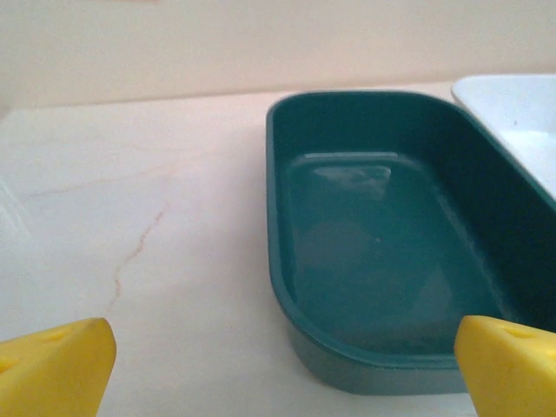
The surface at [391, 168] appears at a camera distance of 0.321 metres.
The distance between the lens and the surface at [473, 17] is 0.445 metres.
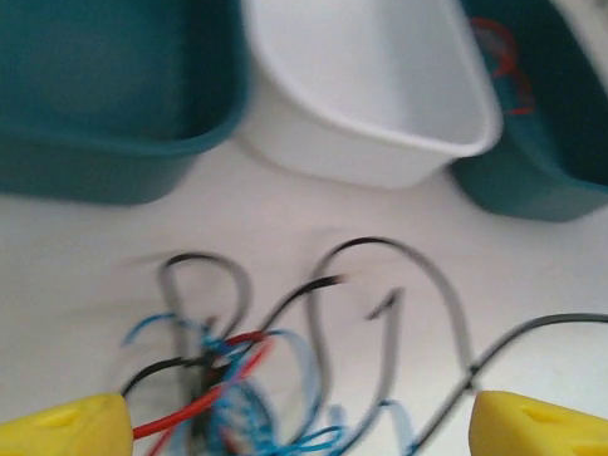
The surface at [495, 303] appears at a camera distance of 0.325 metres.
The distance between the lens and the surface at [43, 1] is 0.263 metres.
